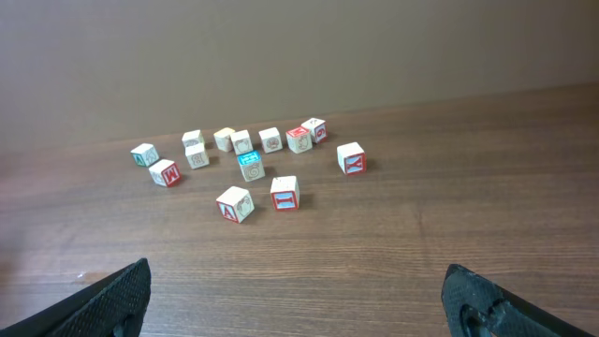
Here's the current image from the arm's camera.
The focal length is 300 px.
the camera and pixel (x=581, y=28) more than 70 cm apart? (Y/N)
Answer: N
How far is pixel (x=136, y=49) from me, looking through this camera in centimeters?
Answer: 56.5
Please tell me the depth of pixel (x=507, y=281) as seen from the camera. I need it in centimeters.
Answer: 24.7
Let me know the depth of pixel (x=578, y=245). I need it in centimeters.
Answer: 26.2
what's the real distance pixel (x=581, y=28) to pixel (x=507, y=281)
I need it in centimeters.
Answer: 46.9
